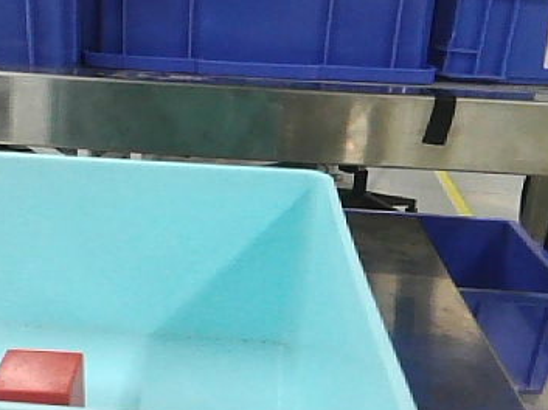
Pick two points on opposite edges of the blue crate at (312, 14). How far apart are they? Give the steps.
Real span ≈ 32.0 cm
Edge pixels: (103, 14), (432, 14)
Span in the image = 432 - 103 = 329 px
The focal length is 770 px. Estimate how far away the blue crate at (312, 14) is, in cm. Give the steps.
Distance = focal length · real span / span in the image = 770 · 32.0 / 329 = 74.9 cm
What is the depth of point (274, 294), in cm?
42.1
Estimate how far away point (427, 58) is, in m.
0.78
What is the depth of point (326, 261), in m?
0.34
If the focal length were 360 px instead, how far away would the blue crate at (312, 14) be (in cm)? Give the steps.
Distance = focal length · real span / span in the image = 360 · 32.0 / 329 = 35.0 cm
